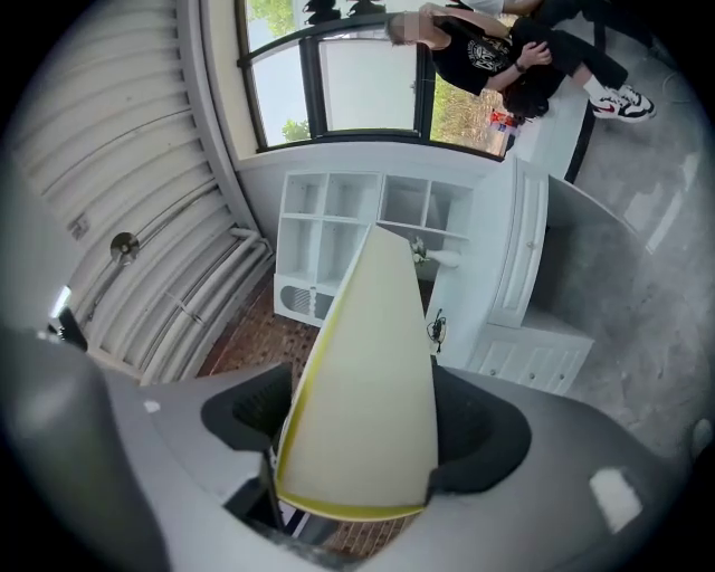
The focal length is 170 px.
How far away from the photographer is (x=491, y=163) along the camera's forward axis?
723 mm

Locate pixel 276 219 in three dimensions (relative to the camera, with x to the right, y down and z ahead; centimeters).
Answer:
(-84.1, -65.1, 152.4)

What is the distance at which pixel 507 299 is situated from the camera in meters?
0.456

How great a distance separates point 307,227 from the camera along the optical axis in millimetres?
1191

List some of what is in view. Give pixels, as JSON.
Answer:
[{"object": "shelf", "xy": [372, 201]}]

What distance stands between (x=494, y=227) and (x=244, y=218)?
1.998 m

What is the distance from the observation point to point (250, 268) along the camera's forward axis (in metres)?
1.548

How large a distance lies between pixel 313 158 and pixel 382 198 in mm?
639

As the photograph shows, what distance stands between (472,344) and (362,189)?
1.077 m

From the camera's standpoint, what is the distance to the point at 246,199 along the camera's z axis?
1.420m

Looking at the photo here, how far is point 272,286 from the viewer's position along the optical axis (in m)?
1.594

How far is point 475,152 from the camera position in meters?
0.848

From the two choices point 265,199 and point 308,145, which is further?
point 265,199

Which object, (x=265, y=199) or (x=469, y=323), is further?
(x=265, y=199)

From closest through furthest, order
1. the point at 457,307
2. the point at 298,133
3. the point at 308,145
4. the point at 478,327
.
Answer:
the point at 478,327 → the point at 457,307 → the point at 308,145 → the point at 298,133

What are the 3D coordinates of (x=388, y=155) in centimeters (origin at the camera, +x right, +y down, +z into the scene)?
(16.9, -78.3, 87.2)

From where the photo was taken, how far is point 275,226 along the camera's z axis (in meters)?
1.596

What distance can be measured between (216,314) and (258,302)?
40.5 cm
